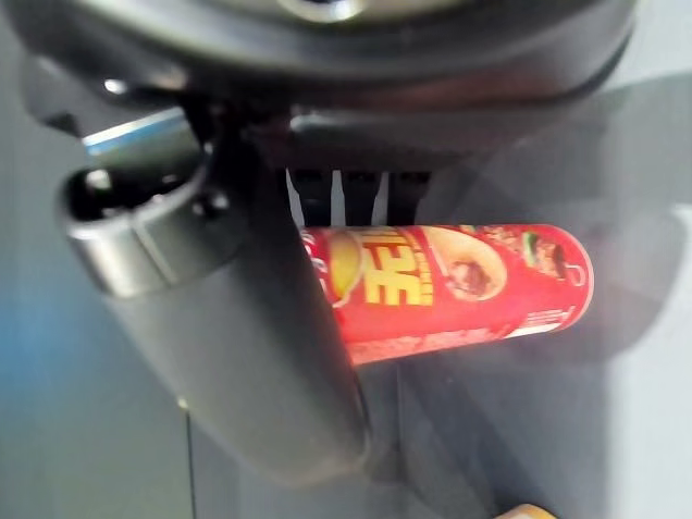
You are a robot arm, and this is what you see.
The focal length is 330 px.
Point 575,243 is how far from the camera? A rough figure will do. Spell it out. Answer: Fourteen centimetres
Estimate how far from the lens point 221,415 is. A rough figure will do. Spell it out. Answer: Six centimetres
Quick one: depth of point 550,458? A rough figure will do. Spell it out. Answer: Nineteen centimetres
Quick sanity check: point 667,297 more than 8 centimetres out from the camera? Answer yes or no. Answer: Yes
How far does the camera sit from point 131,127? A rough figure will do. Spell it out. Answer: Five centimetres
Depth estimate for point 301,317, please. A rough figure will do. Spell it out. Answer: Six centimetres
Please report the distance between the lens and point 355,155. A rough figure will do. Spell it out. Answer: Six centimetres
